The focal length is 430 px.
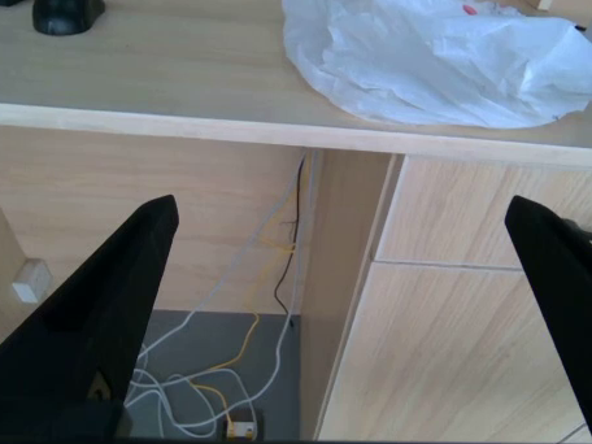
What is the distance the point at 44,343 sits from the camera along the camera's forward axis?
77 mm

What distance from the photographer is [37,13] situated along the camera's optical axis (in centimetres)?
40.0

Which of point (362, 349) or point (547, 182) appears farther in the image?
point (362, 349)

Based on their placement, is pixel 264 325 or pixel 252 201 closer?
pixel 252 201

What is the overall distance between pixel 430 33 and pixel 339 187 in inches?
13.20

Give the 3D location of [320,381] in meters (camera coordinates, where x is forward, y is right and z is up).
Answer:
(0.703, 0.039, -0.264)

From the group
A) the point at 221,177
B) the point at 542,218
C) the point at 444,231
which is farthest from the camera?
the point at 221,177

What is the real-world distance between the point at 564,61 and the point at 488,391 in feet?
1.635

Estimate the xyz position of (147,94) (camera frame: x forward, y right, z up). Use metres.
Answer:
(0.331, -0.114, 0.098)

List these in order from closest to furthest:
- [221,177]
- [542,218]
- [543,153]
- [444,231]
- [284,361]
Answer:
[542,218] < [543,153] < [444,231] < [221,177] < [284,361]

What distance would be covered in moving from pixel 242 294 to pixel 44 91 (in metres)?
0.911

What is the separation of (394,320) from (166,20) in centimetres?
40.9

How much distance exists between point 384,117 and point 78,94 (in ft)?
0.752

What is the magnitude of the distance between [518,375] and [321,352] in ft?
0.969

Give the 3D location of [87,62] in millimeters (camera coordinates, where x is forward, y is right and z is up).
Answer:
(366, -177, 135)

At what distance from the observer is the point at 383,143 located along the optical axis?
31.1cm

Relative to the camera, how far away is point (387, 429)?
2.261ft

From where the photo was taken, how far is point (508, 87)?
10.52 inches

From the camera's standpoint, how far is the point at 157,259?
0.117 meters

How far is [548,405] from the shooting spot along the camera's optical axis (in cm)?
63.2

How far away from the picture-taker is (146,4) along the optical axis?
0.485 metres

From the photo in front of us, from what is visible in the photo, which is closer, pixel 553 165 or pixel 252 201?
pixel 553 165

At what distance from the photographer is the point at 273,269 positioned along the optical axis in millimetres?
1107
